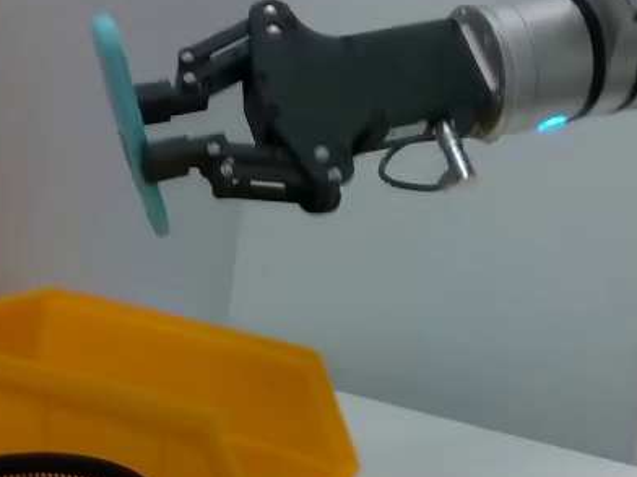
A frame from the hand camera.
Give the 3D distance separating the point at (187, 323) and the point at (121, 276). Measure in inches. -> 6.9 inches.
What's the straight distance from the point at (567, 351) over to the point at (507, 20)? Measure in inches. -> 21.7 inches.
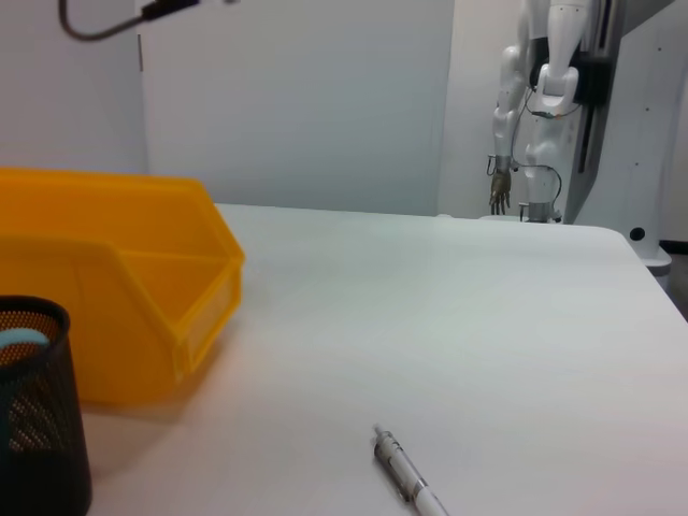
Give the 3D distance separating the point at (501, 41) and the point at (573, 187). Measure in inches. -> 26.7 inches.
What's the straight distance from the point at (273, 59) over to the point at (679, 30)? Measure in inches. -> 55.1 inches.
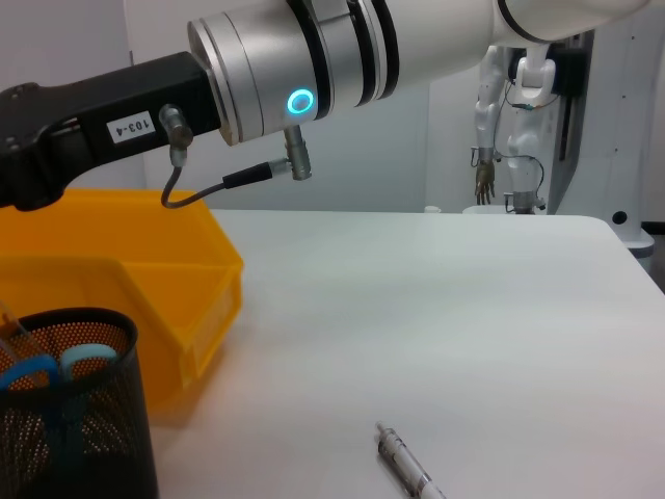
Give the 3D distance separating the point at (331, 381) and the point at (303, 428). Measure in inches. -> 2.3 inches.
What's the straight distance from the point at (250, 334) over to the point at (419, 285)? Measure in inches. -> 7.0 inches.
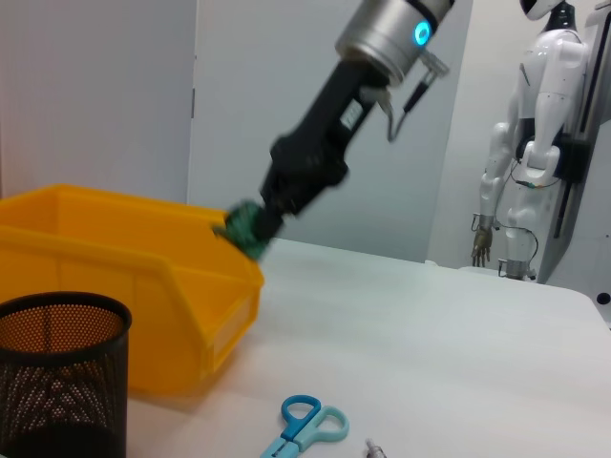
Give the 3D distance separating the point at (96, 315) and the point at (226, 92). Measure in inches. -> 22.2 inches.
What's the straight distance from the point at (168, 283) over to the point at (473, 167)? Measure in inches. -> 86.3 inches.
